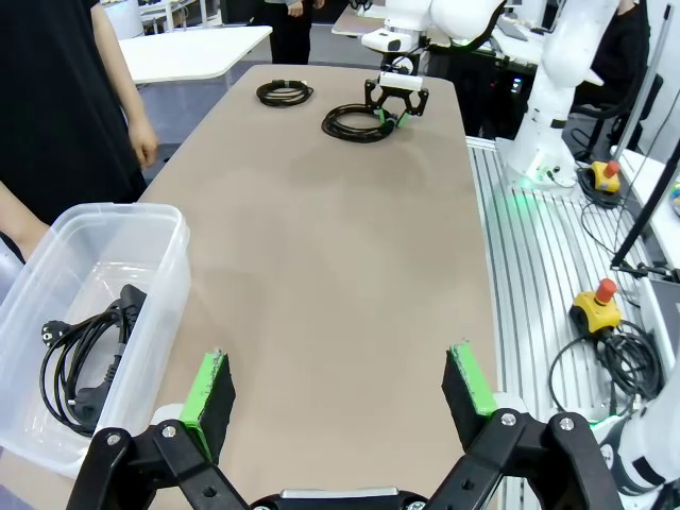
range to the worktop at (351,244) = 0.565 m
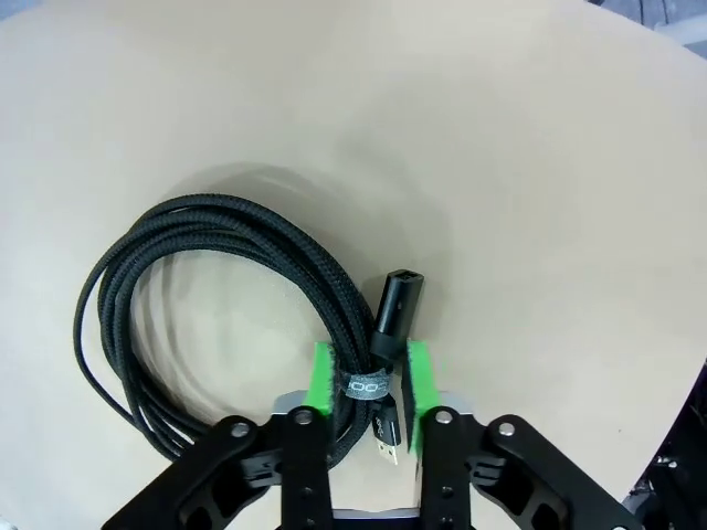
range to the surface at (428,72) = 0.123 m
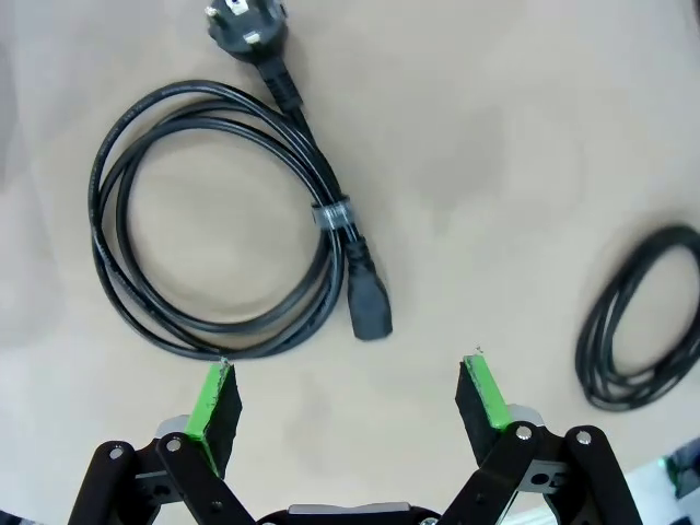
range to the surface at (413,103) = 0.193 m
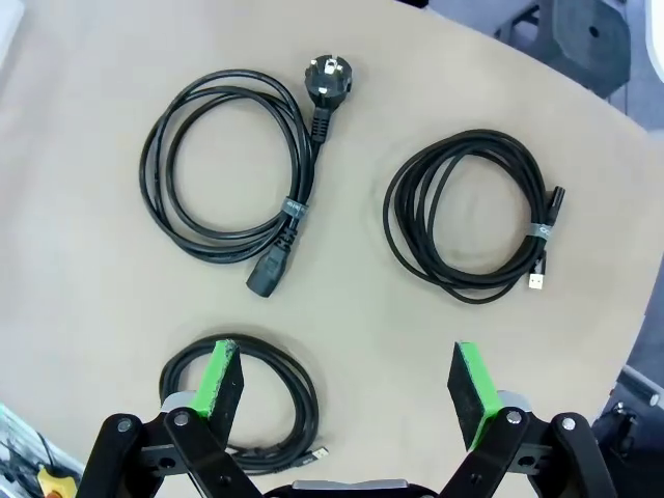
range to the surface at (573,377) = 0.309 m
